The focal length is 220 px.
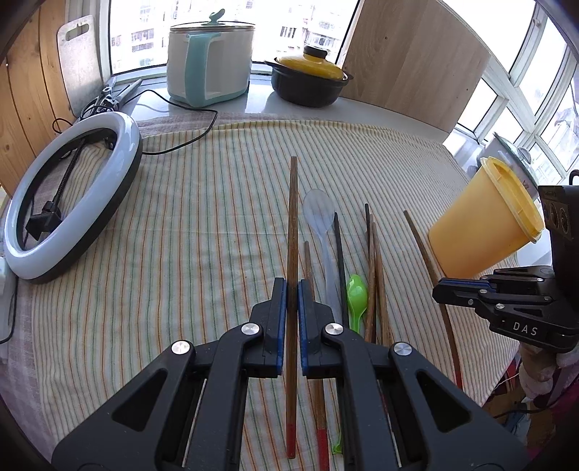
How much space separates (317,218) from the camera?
24.1cm

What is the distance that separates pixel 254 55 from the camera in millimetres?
450

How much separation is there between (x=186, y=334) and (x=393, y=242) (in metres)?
0.24

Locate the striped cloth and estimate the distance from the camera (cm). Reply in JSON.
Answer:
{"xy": [180, 235], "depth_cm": 19.2}

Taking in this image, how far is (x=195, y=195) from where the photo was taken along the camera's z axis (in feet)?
0.72

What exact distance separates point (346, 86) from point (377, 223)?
419mm

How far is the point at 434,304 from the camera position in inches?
8.36

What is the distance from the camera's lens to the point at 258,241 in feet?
0.69

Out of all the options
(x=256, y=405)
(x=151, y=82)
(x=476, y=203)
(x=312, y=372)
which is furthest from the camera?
(x=151, y=82)

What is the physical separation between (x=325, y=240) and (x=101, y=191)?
22.5 cm

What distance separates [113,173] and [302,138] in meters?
0.26

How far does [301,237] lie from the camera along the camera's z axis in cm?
22.3

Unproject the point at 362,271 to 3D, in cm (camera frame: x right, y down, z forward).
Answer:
(7.4, 4.3, 21.8)

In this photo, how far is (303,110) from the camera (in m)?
0.39

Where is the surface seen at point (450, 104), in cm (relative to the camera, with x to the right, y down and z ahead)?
(56.6, -43.9, 54.0)

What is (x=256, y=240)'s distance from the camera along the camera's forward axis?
20.9 cm

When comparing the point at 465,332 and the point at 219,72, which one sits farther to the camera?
the point at 219,72

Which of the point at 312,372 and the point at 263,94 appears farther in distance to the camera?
the point at 263,94
